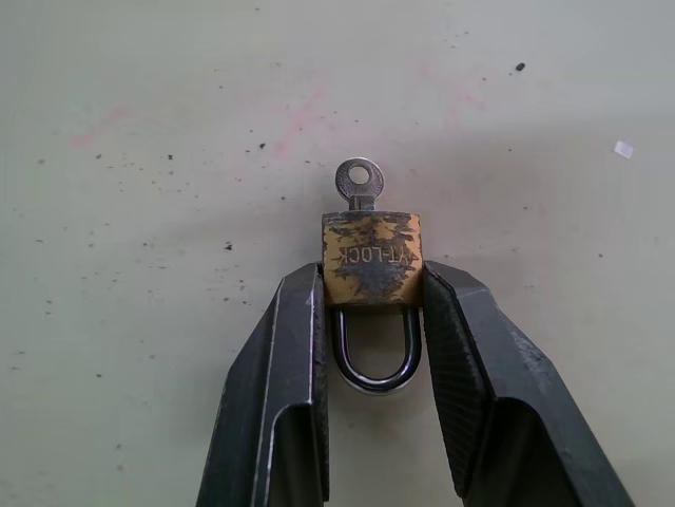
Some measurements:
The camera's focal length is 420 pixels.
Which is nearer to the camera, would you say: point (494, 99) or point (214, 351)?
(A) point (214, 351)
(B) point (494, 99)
A
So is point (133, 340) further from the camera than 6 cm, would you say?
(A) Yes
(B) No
A
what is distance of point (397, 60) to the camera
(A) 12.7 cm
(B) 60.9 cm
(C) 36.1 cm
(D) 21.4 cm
A
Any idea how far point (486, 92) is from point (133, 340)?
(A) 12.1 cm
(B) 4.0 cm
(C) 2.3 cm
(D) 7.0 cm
A
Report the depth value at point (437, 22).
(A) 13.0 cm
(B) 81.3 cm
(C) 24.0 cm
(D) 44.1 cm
A
